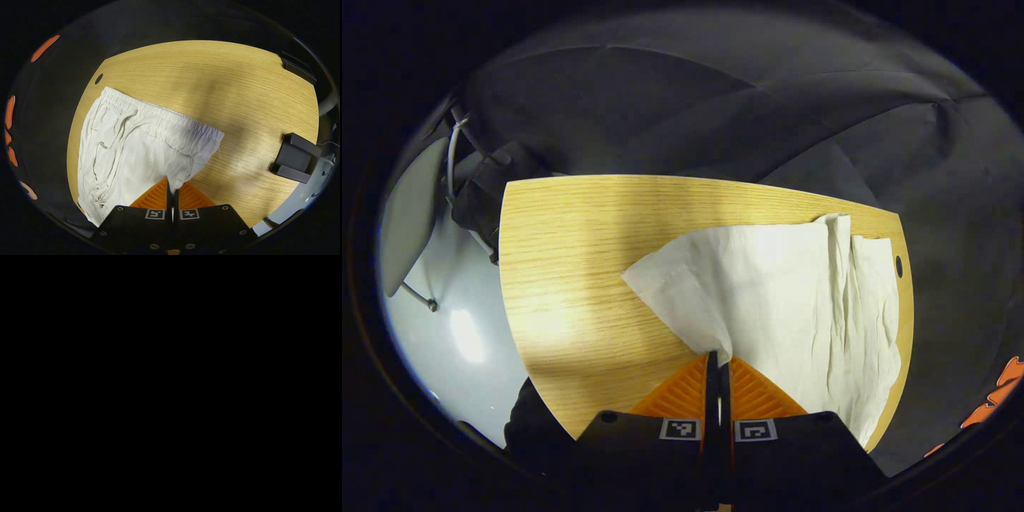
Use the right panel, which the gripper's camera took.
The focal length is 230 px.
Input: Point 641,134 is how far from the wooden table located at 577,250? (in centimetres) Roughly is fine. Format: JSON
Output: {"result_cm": 56}
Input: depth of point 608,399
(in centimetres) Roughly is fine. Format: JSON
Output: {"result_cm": 12}
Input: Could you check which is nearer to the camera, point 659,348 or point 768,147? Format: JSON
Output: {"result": "point 659,348"}
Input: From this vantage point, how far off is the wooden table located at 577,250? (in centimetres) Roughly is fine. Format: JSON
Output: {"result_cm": 14}
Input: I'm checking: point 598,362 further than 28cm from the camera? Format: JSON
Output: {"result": false}
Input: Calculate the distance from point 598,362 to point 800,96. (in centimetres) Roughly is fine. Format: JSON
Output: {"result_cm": 60}
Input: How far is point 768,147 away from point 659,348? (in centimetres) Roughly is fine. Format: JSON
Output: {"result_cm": 62}
